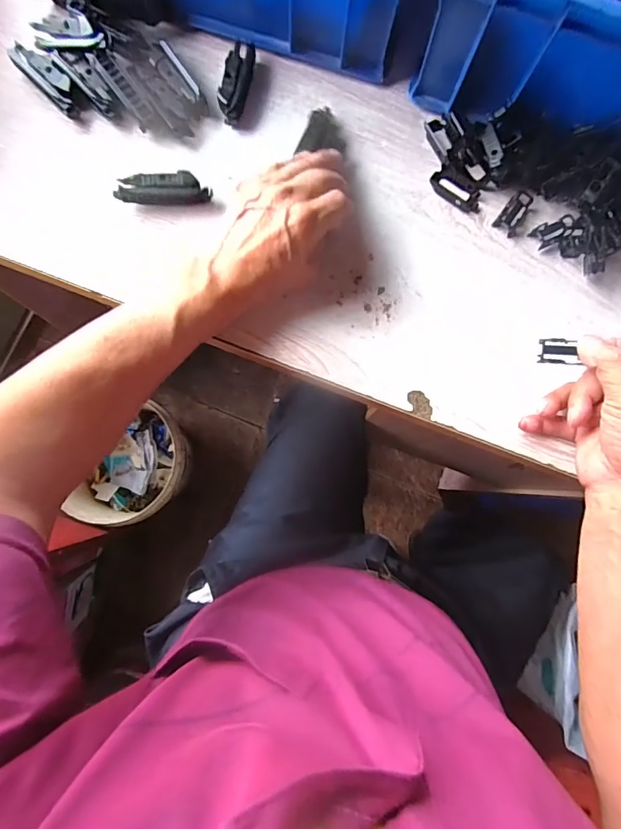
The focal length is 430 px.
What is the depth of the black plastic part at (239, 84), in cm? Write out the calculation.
Edges: (246, 44), (226, 123)
Real span ≈ 7.6 cm
Span in the image = √((246 − 226)² + (123 − 44)²) = 81 px
Depth = focal length × real span ÷ span in the image = 430 × 7.6 ÷ 81 = 40.3 cm
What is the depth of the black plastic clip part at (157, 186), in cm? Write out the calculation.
Edges: (113, 193), (212, 190)
Real span ≈ 8.6 cm
Span in the image = √((212 − 113)² + (193 − 190)²) = 99 px
Depth = focal length × real span ÷ span in the image = 430 × 8.6 ÷ 99 = 37.4 cm
